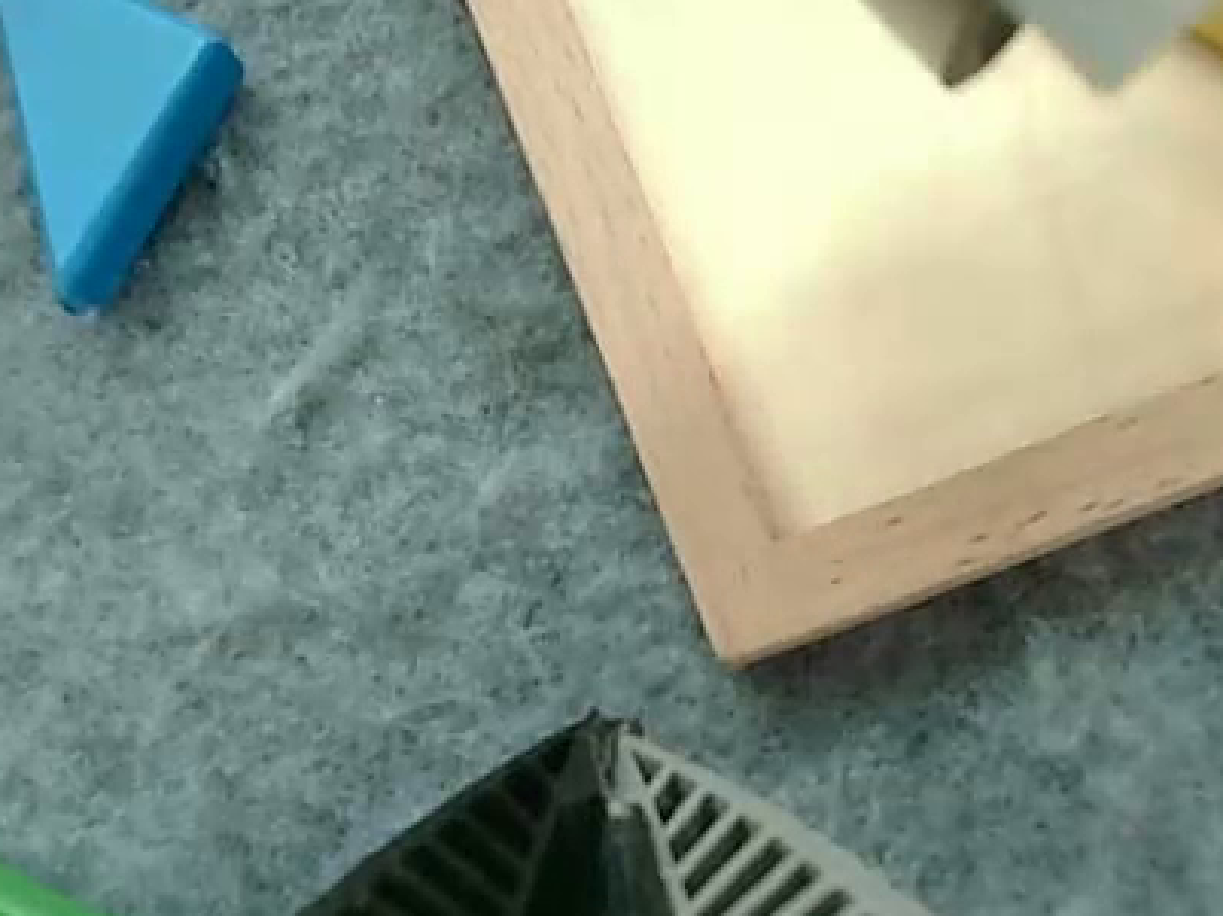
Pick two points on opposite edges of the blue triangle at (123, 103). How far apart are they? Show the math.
True span ≈ 2.4 cm
Endpoints: (20, 126), (240, 78)
Span in the image = √((240 − 20)² + (126 − 78)²) = 225 px
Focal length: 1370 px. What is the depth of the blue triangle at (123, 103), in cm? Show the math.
Depth = focal length × true span ÷ span in the image = 1370 × 2.4 ÷ 225 = 14.6 cm
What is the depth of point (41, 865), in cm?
14.7
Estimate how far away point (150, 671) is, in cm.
14.8
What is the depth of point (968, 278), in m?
0.139
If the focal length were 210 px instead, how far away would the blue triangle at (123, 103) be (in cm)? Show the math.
Depth = focal length × true span ÷ span in the image = 210 × 2.4 ÷ 225 = 2.2 cm
